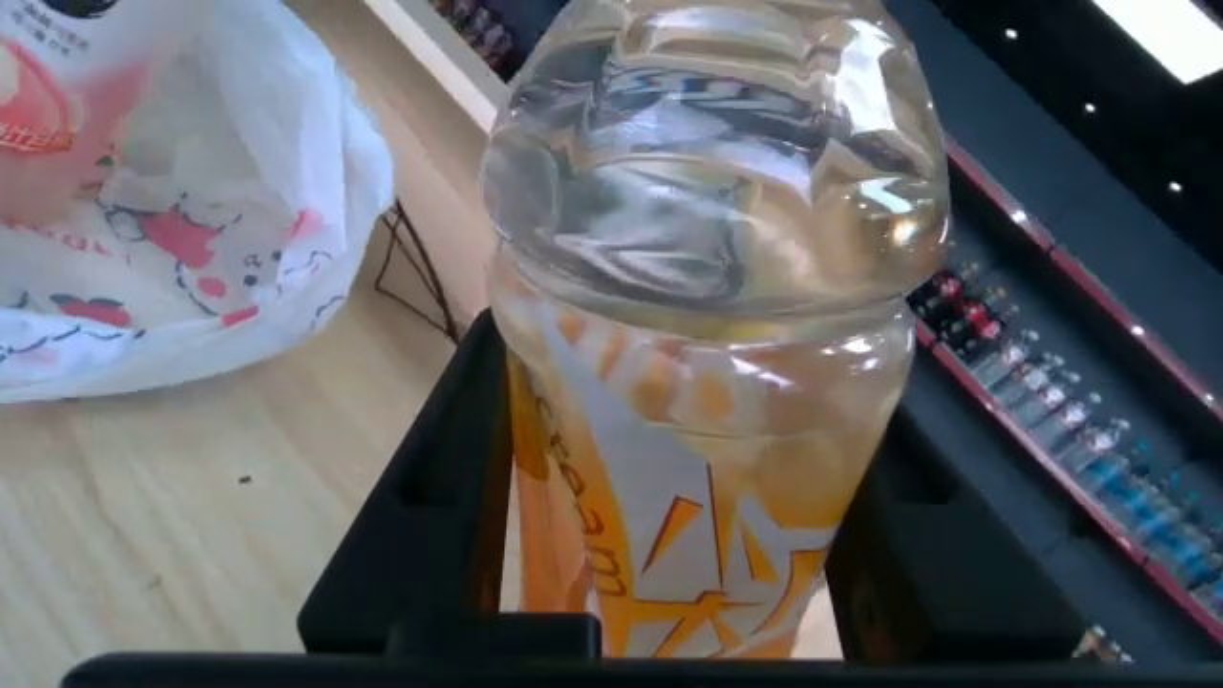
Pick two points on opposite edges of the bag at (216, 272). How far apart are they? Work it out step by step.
True span ≈ 13.0 cm
Edge pixels: (100, 163), (294, 345)
Span in pixels = √((294 − 100)² + (345 − 163)²) = 266 px
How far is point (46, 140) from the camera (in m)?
0.283
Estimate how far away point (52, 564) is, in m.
0.222
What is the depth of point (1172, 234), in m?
1.730
